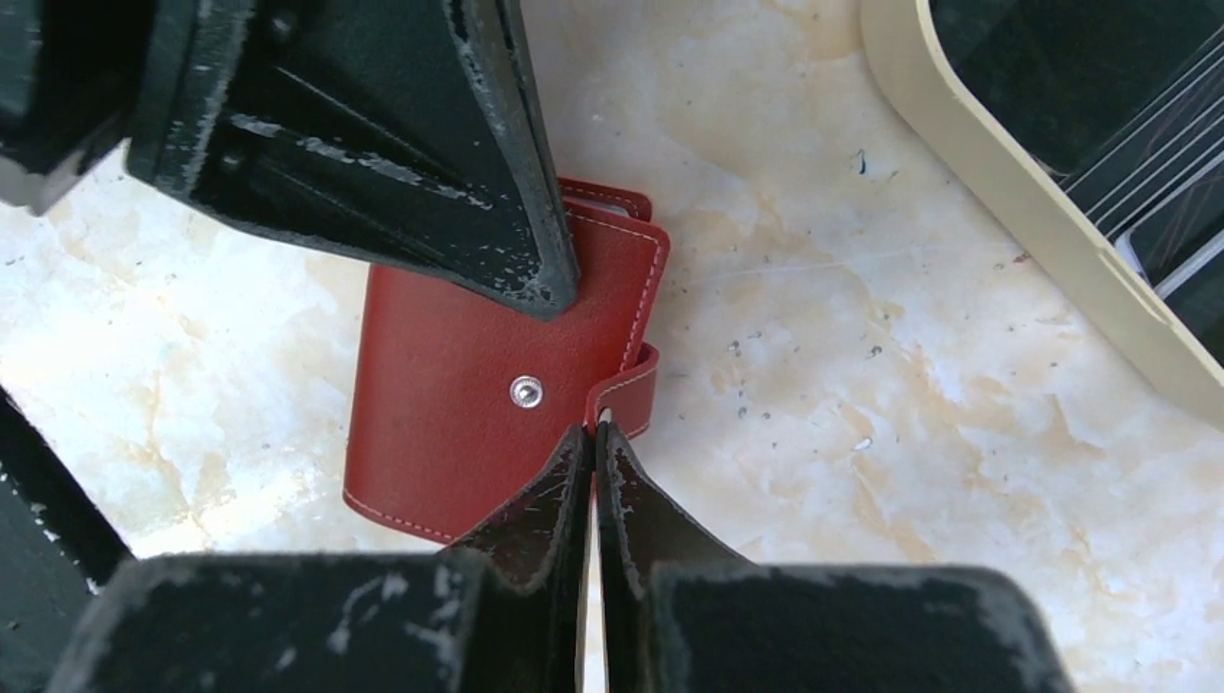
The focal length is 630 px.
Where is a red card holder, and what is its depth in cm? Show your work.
Position in the image: (452, 432)
Edge pixels: (361, 343), (654, 378)
Apparent size = sqrt((654 - 361)^2 + (378 - 343)^2) = 295 px
Real size: about 7.9 cm
Distance from the camera = focal length * real size / apparent size = 630 * 7.9 / 295 = 16.9 cm
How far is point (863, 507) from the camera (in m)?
0.200
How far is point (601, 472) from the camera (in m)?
0.111
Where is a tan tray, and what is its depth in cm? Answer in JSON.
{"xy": [924, 90], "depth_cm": 13.4}
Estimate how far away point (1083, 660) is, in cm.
21.4
